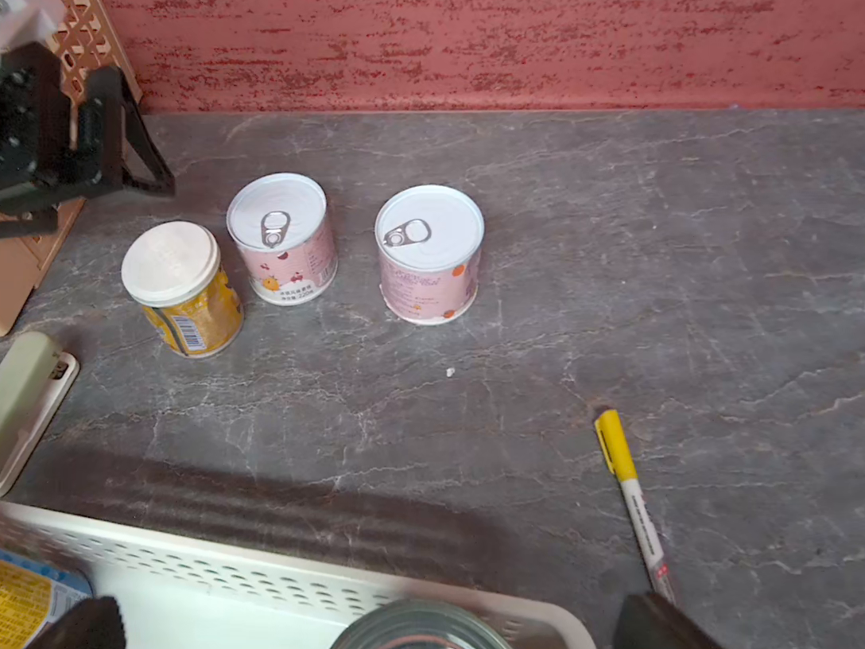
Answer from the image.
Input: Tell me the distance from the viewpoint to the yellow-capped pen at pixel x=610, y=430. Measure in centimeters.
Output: ~33.4 centimeters
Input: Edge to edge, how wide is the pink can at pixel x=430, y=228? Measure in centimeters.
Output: ~6.7 centimeters
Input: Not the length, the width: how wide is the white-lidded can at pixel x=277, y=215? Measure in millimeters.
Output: ~68 millimeters
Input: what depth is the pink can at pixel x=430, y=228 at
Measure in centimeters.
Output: ~37.5 centimeters
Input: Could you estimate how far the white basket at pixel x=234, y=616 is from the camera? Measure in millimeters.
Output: ~306 millimeters
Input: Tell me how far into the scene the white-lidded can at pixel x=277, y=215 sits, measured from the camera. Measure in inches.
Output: ~15.7 inches
